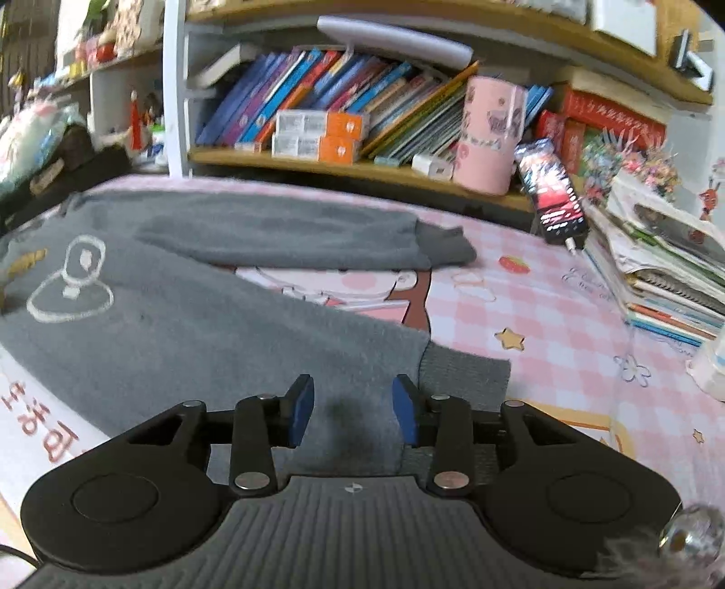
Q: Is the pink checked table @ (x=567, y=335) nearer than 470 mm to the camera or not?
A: Yes.
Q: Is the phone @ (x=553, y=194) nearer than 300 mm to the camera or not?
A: No.
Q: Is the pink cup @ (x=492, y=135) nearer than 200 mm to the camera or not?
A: No.
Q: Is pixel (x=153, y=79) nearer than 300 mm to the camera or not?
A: No.
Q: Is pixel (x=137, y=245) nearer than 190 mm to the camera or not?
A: No.
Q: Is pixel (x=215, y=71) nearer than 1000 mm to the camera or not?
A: Yes.
